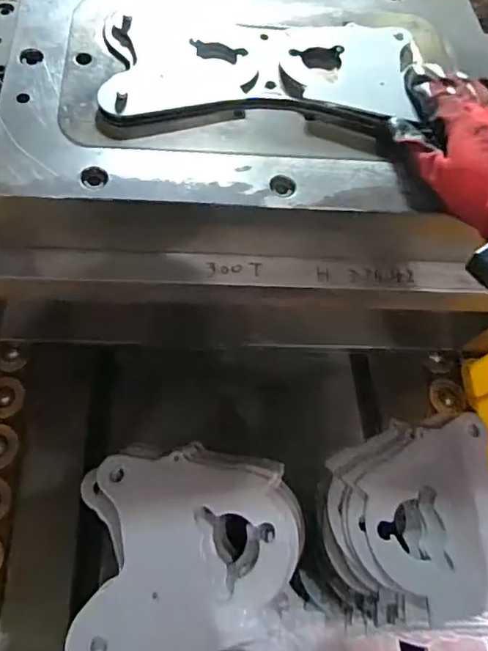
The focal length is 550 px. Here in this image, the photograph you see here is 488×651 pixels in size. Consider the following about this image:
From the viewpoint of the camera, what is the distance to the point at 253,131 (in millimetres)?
451

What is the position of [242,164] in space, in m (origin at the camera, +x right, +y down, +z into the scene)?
(-0.001, -0.133, 0.435)

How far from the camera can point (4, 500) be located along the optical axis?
1.952 ft

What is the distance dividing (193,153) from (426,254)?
0.234 metres

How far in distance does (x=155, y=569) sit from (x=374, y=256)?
311 millimetres

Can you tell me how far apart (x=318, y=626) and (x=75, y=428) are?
0.309 meters

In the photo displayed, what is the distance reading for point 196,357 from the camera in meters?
0.639

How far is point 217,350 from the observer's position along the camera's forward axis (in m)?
0.645

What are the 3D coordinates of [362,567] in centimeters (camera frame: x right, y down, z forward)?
(8.1, 16.6, 44.4)

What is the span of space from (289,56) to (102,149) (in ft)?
0.669

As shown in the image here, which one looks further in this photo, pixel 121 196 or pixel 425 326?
pixel 425 326

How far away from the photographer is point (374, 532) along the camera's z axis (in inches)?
17.64

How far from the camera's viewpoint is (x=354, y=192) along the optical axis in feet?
1.461

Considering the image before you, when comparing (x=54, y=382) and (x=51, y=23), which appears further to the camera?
(x=54, y=382)

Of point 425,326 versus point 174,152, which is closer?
point 174,152

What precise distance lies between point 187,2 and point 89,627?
0.534m

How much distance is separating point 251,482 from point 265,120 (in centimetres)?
29.2

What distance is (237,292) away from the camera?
1.726 ft

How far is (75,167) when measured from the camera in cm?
40.9

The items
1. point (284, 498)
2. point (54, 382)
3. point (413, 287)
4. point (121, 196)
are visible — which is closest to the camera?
point (121, 196)

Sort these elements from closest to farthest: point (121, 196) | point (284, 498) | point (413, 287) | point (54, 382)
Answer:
point (121, 196) → point (284, 498) → point (413, 287) → point (54, 382)

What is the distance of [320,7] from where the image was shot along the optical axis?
53.5 cm

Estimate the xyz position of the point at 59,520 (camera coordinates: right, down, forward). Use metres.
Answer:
(-0.192, 0.194, 0.591)
